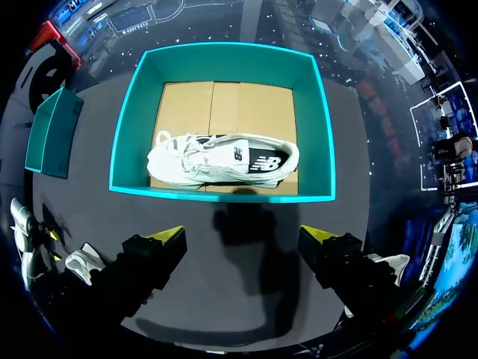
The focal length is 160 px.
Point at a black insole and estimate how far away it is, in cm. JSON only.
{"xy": [263, 160], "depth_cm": 30.6}
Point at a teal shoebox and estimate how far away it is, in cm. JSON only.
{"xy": [210, 61], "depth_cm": 28.8}
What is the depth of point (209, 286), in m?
0.316
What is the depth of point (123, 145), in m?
0.224
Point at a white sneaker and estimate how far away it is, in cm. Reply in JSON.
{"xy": [190, 161], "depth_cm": 25.5}
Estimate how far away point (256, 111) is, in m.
0.366
